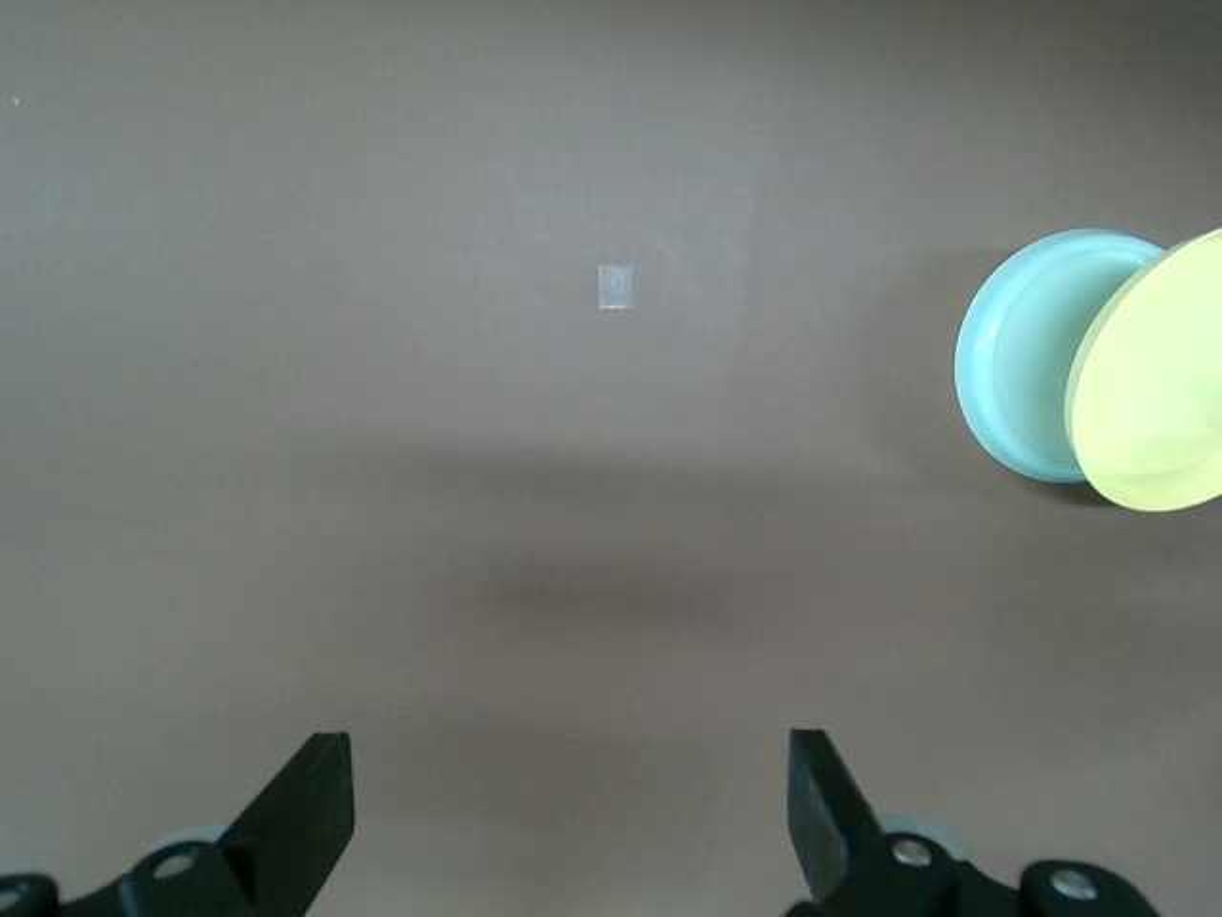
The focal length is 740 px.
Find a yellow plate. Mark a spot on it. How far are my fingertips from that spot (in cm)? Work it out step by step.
Where the fingertips would meet: at (570, 746), depth ≈ 16.4 cm
Yellow plate: at (1142, 396), depth ≈ 40.7 cm
Forward = object depth − fingertip depth = 40.7 − 16.4 = 24.3 cm
Right of the fingertips ≈ 30.2 cm
Down from the fingertips ≈ -10.1 cm
Distance = √(forward² + right² + down²) = √(24.3² + 30.2² + (-10.1)²) = 40.1 cm
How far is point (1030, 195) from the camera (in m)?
0.51
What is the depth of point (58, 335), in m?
0.53
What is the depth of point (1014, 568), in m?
0.55
